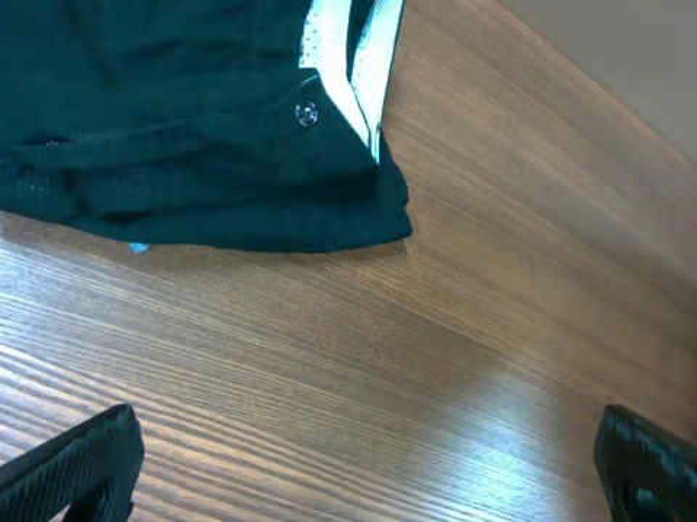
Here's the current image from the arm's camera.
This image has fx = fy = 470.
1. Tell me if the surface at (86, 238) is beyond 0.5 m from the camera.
no
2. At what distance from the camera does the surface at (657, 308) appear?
50.9 cm
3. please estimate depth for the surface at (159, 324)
29.3 cm
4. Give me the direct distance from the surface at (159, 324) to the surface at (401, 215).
18.0 cm
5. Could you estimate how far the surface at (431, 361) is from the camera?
36.8 cm
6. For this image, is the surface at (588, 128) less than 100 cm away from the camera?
yes
